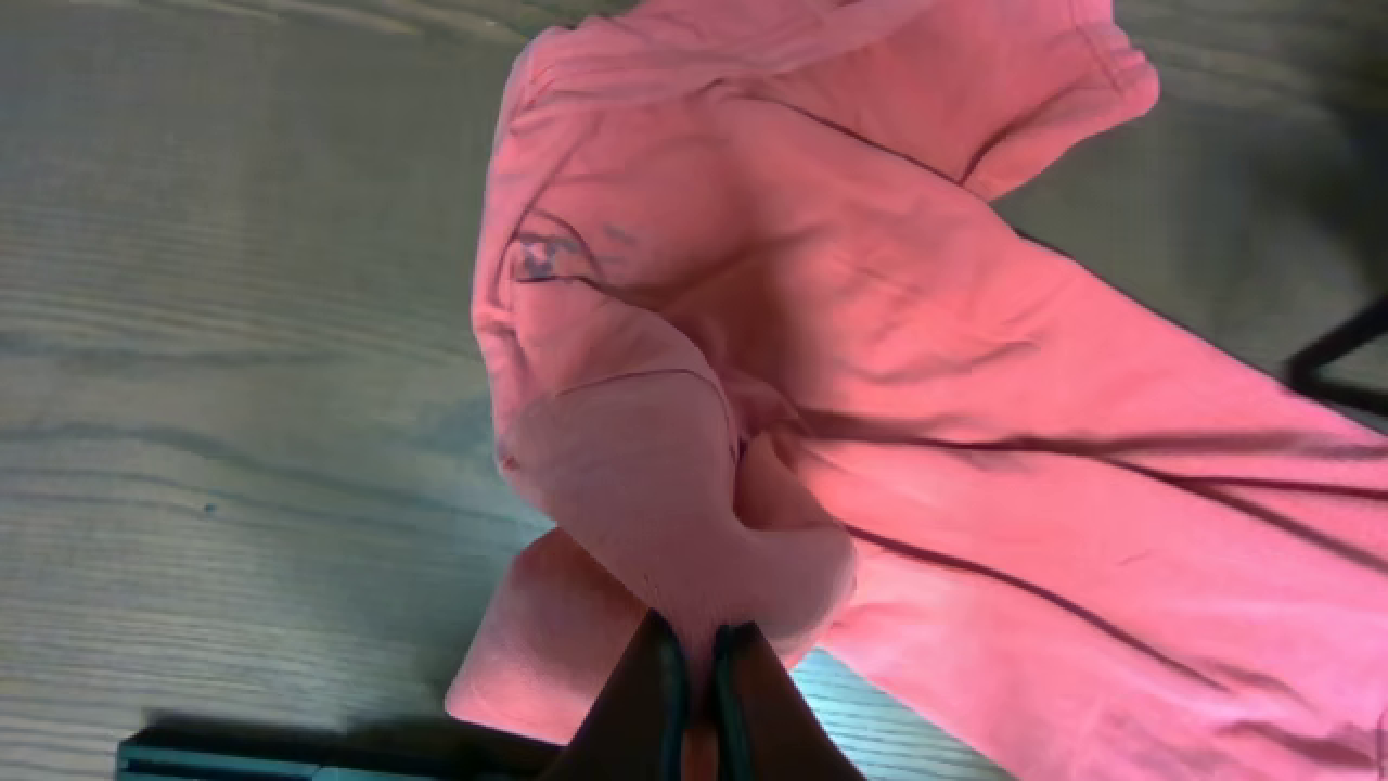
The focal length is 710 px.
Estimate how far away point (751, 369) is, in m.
0.371
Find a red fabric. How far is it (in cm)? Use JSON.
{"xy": [864, 441], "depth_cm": 36.8}
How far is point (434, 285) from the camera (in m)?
0.379
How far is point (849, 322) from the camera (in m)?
0.370
